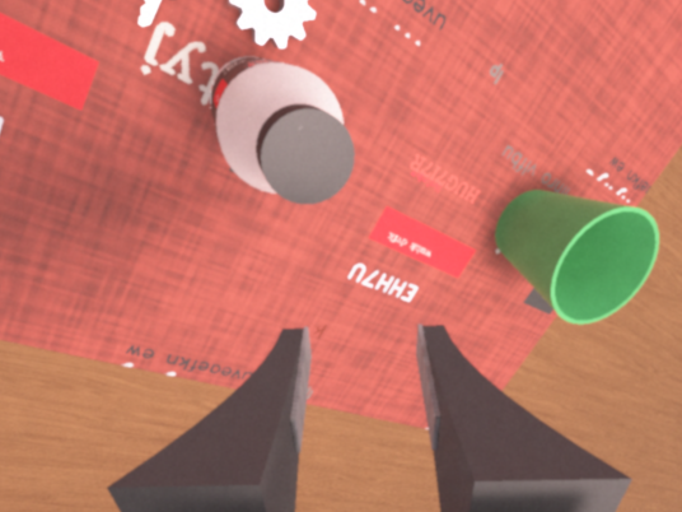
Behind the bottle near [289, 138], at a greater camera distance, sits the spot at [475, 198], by 8.3 inches.
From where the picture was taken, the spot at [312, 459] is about 60.2 inches away.
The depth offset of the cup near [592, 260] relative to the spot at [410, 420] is -3.4 inches.
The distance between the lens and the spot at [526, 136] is 13.2 inches.
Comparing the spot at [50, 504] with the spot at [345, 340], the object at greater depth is the spot at [50, 504].
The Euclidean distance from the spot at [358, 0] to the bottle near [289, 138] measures 6.9 inches.
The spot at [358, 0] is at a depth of 10.3 inches.
